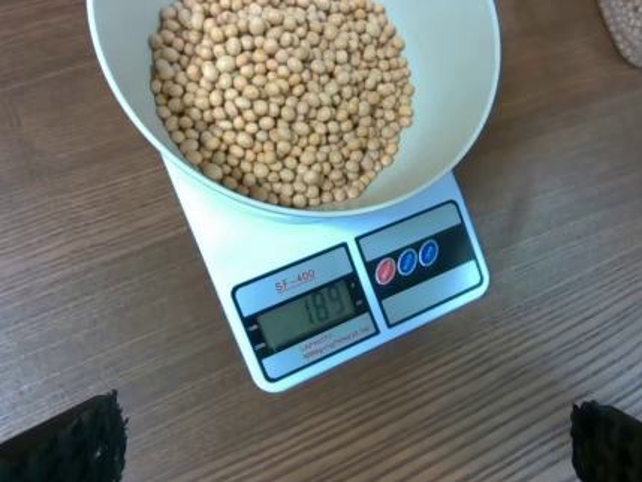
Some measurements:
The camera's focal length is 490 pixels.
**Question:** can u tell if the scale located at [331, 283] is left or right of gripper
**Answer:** left

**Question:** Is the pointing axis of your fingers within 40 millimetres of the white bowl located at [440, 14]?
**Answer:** nope

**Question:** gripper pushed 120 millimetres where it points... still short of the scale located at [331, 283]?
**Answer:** yep

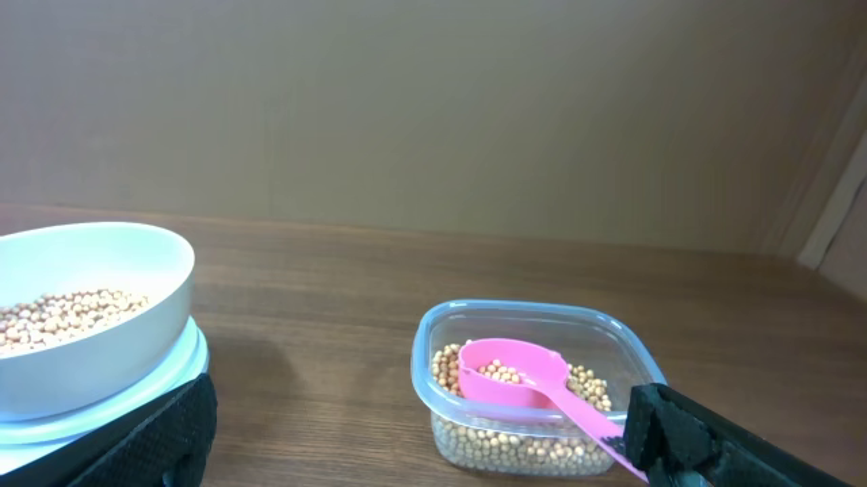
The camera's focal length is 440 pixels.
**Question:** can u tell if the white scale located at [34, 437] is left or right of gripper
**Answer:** left

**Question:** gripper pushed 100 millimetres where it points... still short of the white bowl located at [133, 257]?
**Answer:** yep

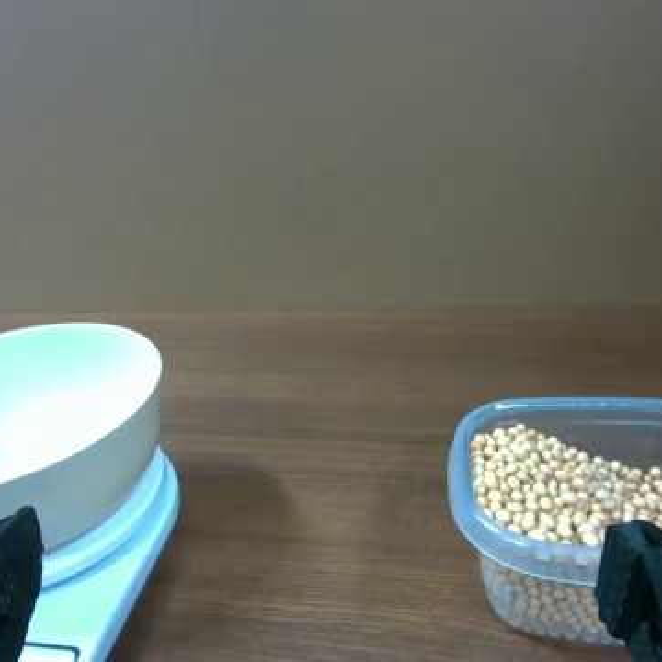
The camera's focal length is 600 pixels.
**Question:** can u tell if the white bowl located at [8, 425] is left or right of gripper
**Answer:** left

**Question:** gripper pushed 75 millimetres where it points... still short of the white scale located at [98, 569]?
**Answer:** yep

